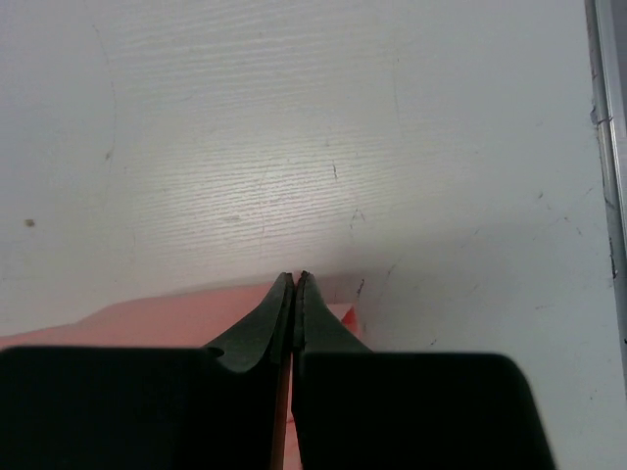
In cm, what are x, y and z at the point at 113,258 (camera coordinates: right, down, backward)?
(-13.9, 1.2, -26.4)

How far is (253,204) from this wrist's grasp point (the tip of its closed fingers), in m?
0.121

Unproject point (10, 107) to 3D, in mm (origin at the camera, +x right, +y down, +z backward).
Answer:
(-211, -93, -263)

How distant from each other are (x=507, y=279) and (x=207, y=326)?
0.203m

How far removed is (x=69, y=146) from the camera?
263 mm

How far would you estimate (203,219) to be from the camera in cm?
26.0

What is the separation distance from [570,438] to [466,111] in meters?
0.229

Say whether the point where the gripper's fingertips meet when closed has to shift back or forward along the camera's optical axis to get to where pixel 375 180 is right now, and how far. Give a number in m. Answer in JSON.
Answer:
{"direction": "forward", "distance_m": 0.105}

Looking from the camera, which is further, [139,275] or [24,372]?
[139,275]

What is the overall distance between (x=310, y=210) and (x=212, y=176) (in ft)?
0.230

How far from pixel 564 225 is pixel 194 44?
274 millimetres

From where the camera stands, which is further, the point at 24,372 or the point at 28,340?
the point at 28,340

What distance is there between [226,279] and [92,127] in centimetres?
14.0

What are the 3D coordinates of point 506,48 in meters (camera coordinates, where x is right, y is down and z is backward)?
(0.126, -0.126, -0.247)

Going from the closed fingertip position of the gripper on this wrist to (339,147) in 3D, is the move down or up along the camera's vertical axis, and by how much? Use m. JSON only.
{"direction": "up", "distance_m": 0.079}

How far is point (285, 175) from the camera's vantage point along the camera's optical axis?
10.10 inches

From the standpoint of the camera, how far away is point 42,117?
0.263 m

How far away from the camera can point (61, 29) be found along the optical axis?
0.259m

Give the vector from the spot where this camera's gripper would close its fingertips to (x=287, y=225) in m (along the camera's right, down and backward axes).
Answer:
(-0.011, -0.027, -0.108)

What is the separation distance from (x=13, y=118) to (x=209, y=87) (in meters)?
0.140

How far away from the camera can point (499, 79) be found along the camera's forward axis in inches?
9.78

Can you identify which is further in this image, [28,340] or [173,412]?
[28,340]

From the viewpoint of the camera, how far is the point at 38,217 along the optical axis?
0.265 metres

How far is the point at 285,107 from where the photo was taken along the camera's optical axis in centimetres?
25.5

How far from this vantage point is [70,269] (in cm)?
26.6
